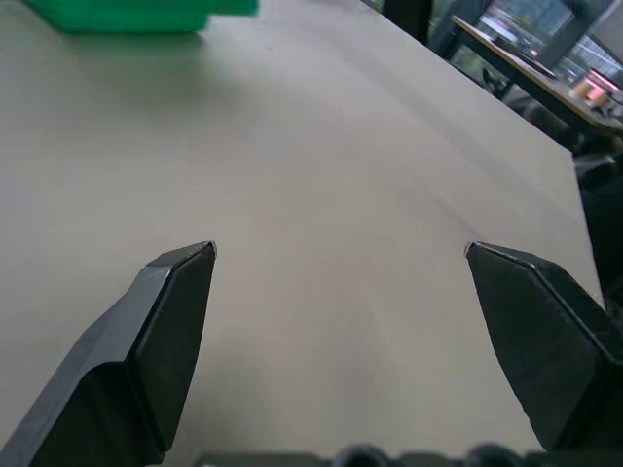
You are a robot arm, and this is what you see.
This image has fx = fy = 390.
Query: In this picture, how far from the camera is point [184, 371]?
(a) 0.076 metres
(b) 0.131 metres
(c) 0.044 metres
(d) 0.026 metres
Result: a
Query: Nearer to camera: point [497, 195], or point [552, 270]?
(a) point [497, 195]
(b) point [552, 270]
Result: b
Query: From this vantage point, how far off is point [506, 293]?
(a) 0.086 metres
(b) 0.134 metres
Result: a
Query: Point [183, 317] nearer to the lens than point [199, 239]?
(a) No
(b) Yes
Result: b
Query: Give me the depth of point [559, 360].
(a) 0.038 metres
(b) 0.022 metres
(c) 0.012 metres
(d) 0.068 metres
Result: d
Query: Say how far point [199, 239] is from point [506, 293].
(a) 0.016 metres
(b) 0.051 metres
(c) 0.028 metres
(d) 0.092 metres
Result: d
